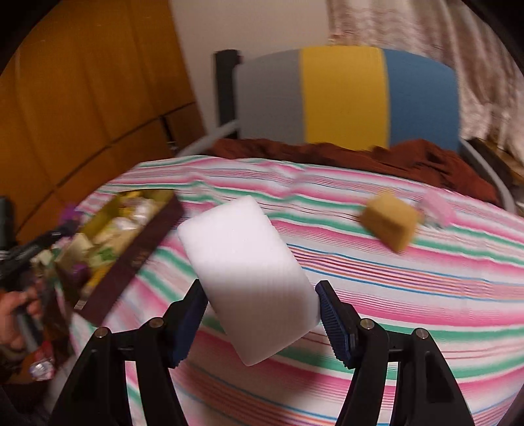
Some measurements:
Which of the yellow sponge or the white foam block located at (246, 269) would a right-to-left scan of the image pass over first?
The yellow sponge.

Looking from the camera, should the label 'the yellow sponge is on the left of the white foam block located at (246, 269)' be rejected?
Yes.

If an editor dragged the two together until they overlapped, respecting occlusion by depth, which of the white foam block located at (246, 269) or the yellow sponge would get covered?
The yellow sponge.

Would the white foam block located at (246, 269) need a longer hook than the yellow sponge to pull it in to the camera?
No.

